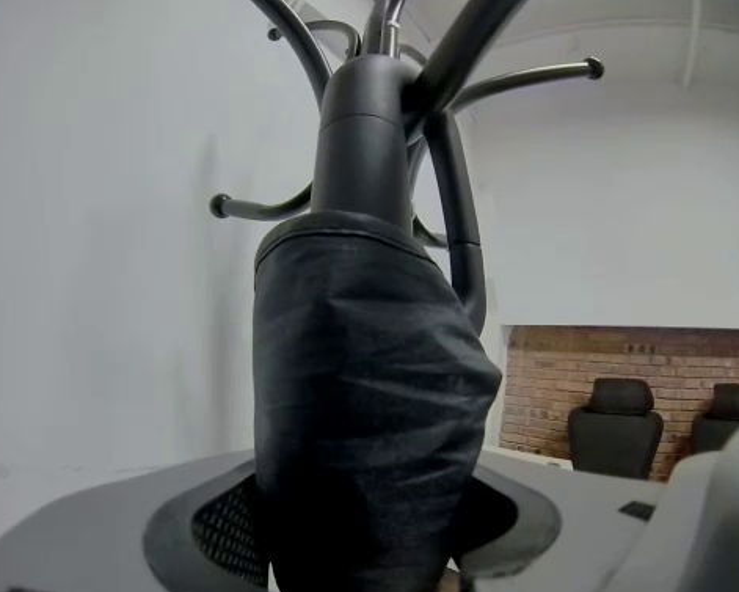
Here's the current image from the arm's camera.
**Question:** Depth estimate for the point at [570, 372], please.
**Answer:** Roughly 1.082 metres.

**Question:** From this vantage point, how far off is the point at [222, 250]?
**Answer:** 0.349 metres from the camera.

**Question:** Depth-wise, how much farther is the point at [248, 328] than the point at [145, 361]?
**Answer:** 0.135 metres, approximately.

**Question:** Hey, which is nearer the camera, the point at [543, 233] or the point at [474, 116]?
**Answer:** The nearer one is the point at [543, 233].

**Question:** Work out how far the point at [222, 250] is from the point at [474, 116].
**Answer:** About 2.259 metres apart.

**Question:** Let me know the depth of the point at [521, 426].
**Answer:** The camera is 1.154 metres from the point at [521, 426].

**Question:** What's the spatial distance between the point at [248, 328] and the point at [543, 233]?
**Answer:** Roughly 1.596 metres in a straight line.

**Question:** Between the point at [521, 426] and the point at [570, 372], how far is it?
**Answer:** Roughly 0.420 metres.

